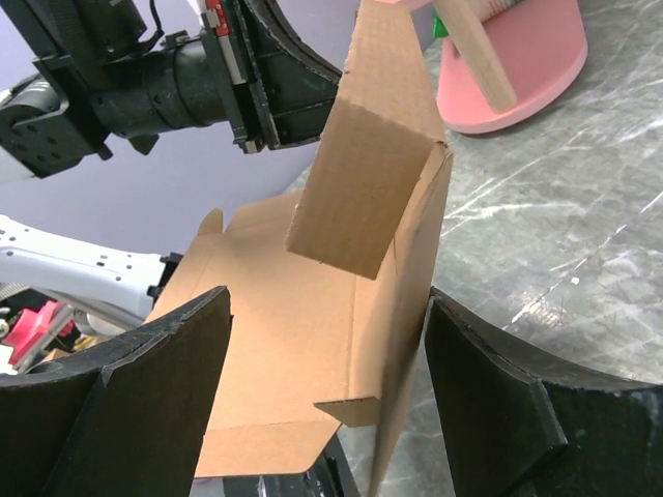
[request] What distance is the point at column 315, row 368 from the camera at?
[a] 32.0 inches
[b] 16.1 inches
[c] 8.1 inches
[d] 4.1 inches
[reply] [c] 8.1 inches
[request] Need the closer of the box located at column 300, row 331 and the point at column 287, row 101 to the camera.
[a] the point at column 287, row 101
[b] the box located at column 300, row 331
[reply] [b] the box located at column 300, row 331
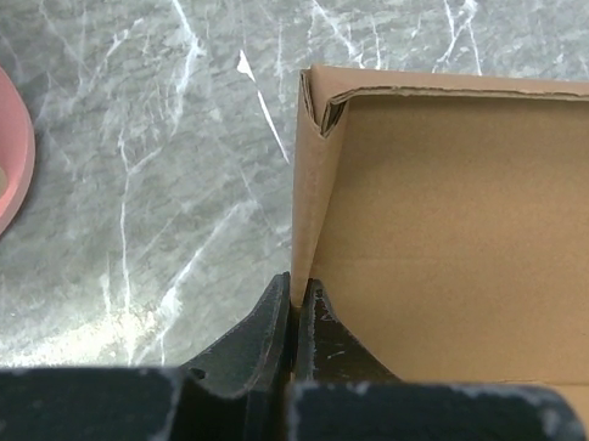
[request] What distance is the point at column 206, row 92 from the camera at?
[a] 23.4 inches
[b] 14.4 inches
[reply] [b] 14.4 inches
[request] Need the closer of the box located at column 505, row 229 and the point at column 209, row 158 to the camera.
[a] the box located at column 505, row 229
[b] the point at column 209, row 158
[reply] [a] the box located at column 505, row 229
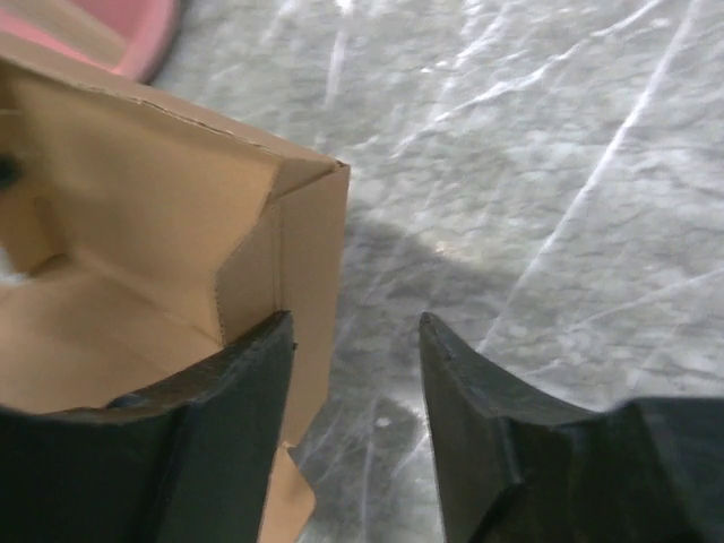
[request] What distance is the point at column 480, row 378 from the camera at?
[a] 6.2 inches
[b] 3.6 inches
[c] 10.9 inches
[reply] [b] 3.6 inches
[request] Need the closer of the point at column 148, row 502 and the point at column 488, row 236 to the camera.
[a] the point at column 148, row 502
[b] the point at column 488, row 236
[reply] [a] the point at column 148, row 502
